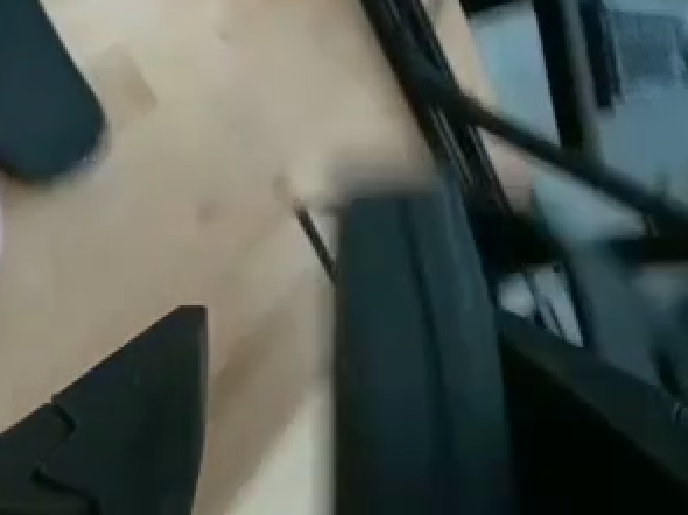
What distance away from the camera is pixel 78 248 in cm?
47.7

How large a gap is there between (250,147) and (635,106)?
2.401ft

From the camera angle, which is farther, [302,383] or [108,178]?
[302,383]

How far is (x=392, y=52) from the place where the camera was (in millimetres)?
778

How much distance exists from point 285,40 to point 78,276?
0.975 ft

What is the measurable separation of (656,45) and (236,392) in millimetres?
985

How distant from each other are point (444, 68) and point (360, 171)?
0.589 feet

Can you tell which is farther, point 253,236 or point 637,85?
point 637,85

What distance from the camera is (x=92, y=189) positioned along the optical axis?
48.9cm

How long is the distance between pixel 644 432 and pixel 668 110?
1.30 metres

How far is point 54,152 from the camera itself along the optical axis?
437 millimetres

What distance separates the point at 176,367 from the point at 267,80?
1.885 feet

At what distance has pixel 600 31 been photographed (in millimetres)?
1057

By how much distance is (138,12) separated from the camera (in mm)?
529

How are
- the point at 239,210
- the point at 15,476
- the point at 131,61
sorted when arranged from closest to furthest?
the point at 15,476 < the point at 131,61 < the point at 239,210

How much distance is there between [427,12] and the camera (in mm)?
814

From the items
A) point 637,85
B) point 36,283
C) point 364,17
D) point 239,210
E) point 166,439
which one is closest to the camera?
point 166,439

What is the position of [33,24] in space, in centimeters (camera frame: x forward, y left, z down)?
(43.0, 18.6, -14.0)

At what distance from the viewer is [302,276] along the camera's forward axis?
0.65 metres

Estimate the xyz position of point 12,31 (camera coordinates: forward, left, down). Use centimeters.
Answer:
(41.8, 19.4, -13.2)

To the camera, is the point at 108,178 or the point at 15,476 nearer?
the point at 15,476

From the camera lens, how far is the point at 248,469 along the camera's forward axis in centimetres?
58.1

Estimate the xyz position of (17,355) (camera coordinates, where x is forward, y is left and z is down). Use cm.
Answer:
(43.9, 19.6, 5.9)
